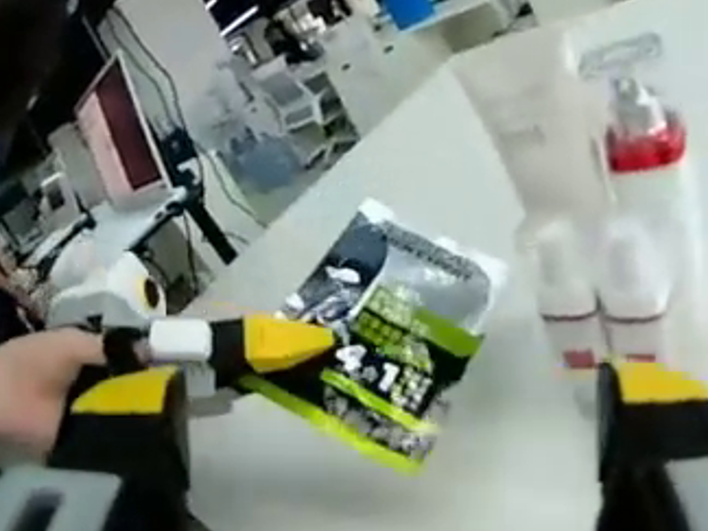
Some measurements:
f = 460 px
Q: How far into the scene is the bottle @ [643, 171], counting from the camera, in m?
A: About 0.162 m
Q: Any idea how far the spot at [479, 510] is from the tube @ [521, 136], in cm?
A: About 19.3 cm
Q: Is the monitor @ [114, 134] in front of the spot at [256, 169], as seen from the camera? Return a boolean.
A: True
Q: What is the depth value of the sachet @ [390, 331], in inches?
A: About 10.1 in
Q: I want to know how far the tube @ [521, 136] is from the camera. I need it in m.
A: About 0.196 m
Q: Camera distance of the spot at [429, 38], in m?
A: About 2.597 m
